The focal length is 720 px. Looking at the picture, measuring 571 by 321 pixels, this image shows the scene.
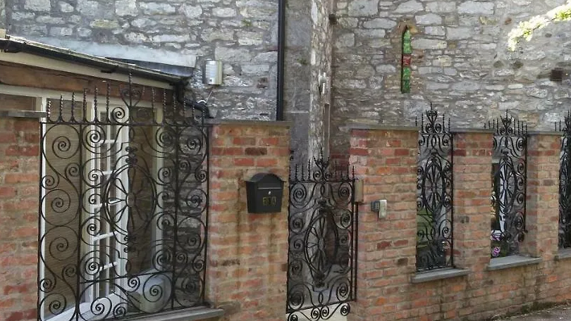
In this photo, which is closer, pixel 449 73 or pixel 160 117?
pixel 160 117

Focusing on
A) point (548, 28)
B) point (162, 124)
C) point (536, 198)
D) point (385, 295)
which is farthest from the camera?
point (548, 28)

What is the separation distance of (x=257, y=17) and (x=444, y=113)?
306 cm

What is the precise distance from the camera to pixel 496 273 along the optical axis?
715 centimetres

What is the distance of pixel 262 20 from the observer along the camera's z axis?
8447 mm

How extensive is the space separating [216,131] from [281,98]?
322cm

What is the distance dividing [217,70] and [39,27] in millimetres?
2269

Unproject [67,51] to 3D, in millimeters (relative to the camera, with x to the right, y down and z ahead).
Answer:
(-1660, -838, 5560)

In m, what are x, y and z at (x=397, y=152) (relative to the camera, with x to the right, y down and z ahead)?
(0.97, -0.07, 6.17)

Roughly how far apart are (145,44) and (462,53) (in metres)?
4.44

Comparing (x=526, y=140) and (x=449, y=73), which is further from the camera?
(x=449, y=73)

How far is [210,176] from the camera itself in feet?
17.2

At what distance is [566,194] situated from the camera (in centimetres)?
834

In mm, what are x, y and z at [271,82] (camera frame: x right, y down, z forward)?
(-167, -921, 8423)

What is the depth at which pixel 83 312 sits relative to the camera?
244 inches

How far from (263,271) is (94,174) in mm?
1461

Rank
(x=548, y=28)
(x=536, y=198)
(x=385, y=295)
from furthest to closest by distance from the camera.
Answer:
1. (x=548, y=28)
2. (x=536, y=198)
3. (x=385, y=295)

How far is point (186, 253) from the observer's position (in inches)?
216

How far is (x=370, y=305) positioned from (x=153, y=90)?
349cm

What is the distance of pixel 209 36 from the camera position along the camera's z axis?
8.50 m

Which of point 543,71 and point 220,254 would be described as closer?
point 220,254

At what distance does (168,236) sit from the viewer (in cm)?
764

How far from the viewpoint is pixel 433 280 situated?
654 centimetres
